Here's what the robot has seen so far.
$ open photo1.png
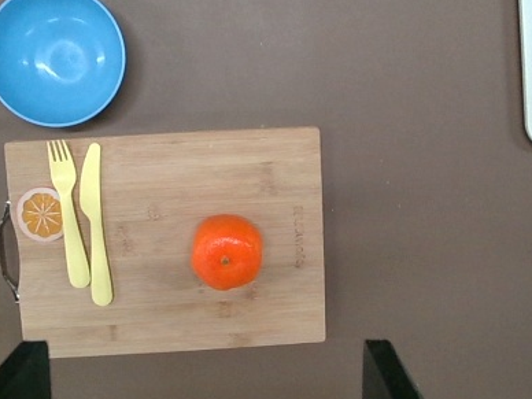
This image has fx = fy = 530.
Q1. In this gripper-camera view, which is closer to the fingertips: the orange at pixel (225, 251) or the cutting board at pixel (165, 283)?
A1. orange

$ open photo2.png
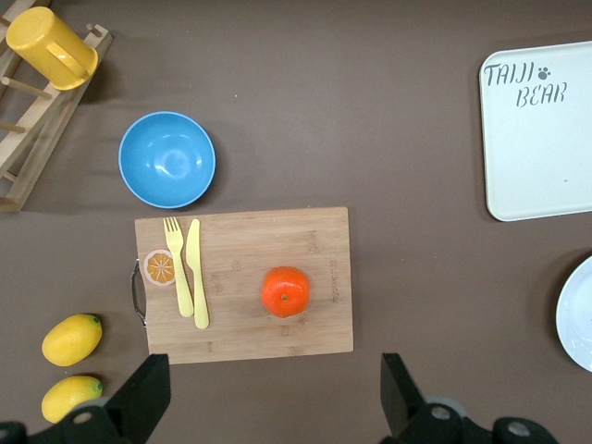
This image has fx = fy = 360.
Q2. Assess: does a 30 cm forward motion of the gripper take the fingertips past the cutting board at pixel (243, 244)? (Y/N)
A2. N

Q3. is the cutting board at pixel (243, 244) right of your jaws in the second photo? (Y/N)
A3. N

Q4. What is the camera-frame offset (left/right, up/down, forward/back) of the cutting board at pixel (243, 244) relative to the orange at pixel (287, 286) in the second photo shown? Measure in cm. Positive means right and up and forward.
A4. [-6.9, +5.6, +4.9]

